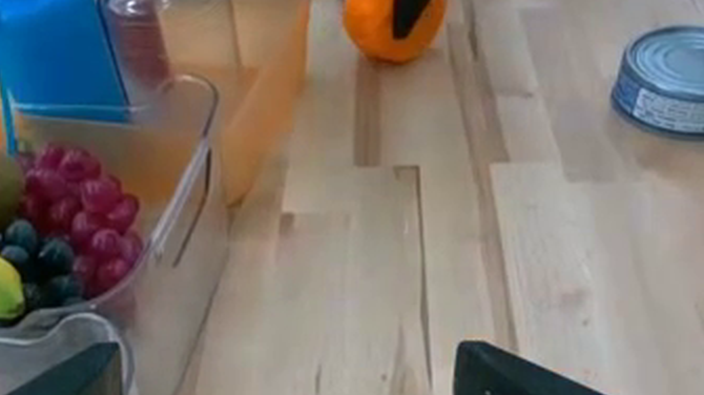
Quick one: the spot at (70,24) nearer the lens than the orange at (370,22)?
Yes
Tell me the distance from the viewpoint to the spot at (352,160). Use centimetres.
The spot at (352,160) sits about 46.8 cm away.
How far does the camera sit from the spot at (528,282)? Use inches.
It's about 15.1 in away.
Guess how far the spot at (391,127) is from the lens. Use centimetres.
Somewhere near 49.4 cm.
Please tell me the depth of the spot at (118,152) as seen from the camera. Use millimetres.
Its depth is about 399 mm.
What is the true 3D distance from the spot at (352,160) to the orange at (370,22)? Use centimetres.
The distance is about 11.2 cm.
